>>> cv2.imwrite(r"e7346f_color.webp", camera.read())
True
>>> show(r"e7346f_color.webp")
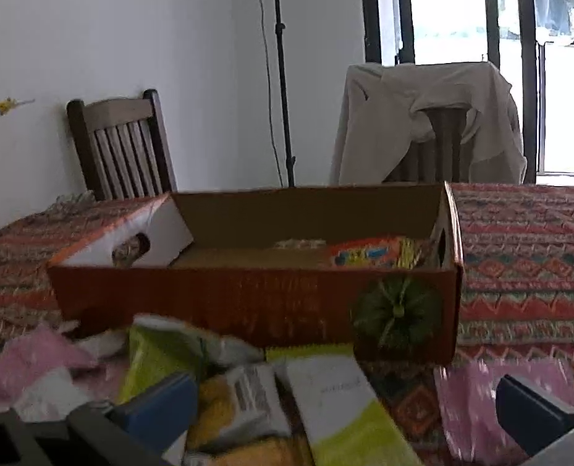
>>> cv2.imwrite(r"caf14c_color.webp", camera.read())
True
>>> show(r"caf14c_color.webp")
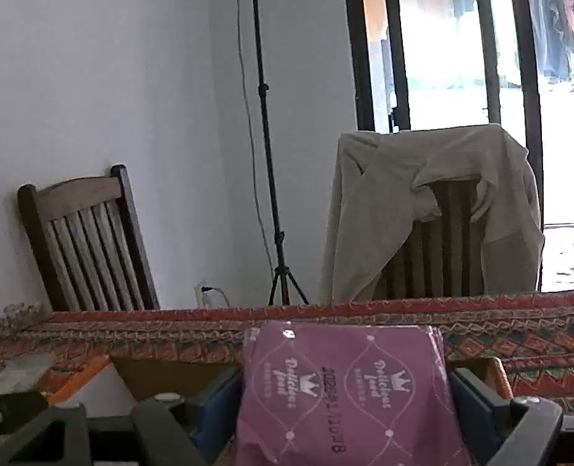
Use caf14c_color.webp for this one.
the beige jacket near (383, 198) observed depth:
1117 millimetres
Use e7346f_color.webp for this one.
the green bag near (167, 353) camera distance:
255 millimetres
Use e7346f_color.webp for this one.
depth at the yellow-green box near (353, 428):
208 millimetres
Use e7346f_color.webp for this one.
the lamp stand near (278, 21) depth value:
1732 millimetres
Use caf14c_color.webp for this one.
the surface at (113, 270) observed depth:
1101 millimetres
